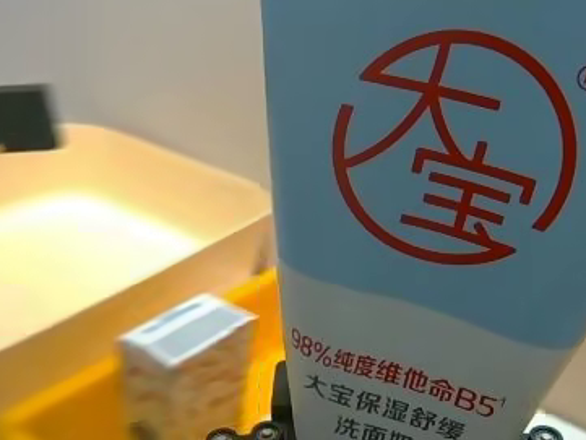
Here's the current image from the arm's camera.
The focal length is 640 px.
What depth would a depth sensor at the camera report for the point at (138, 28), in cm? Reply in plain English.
It's about 59.9 cm away.
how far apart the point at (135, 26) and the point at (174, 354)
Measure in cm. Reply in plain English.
40.3 cm or so.
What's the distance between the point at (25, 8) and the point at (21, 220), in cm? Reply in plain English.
Estimated: 22.8 cm.
